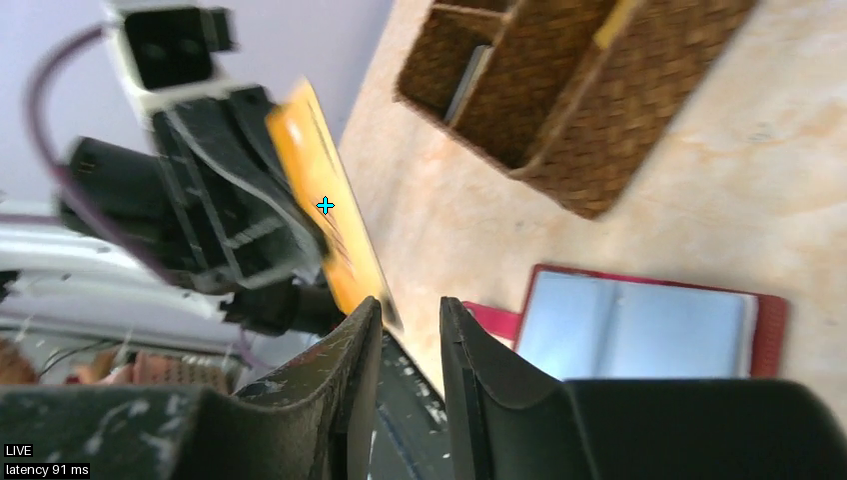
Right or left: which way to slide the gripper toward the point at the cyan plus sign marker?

left

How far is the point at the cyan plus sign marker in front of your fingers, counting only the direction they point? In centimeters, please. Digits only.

3.6

